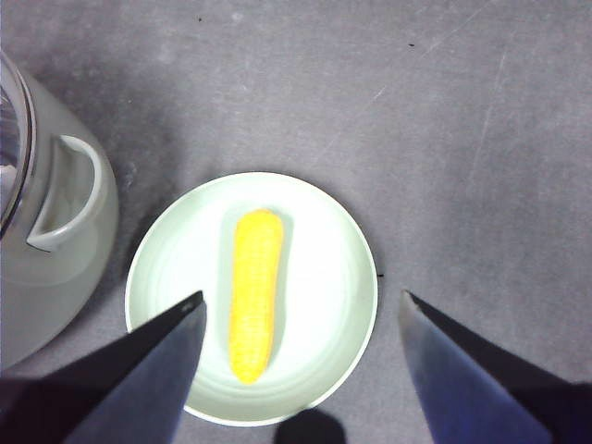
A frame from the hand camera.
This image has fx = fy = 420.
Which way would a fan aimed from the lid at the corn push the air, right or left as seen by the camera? Right.
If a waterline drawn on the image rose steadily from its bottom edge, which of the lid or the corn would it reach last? The lid.
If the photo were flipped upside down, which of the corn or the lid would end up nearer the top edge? The corn.
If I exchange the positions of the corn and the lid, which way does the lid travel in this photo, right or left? Right.
